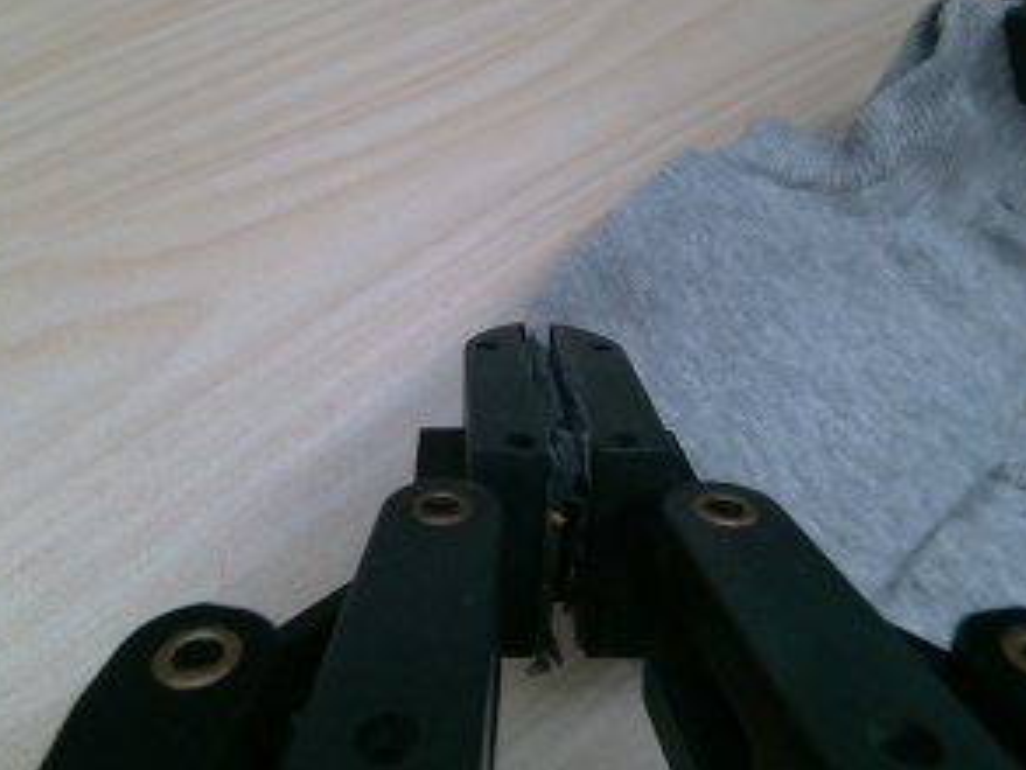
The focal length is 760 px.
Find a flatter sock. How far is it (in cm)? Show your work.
Location: (842, 288)
Opposite edges: (741, 142), (1023, 404)
Size in the image = sqrt((1023 - 741)^2 + (404 - 142)^2) = 385 px
True size ≈ 7.7 cm
Depth = focal length * true size / size in the image = 760 * 7.7 / 385 = 15.2 cm
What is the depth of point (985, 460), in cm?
13.2
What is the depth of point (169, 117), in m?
0.18
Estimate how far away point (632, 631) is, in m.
0.08
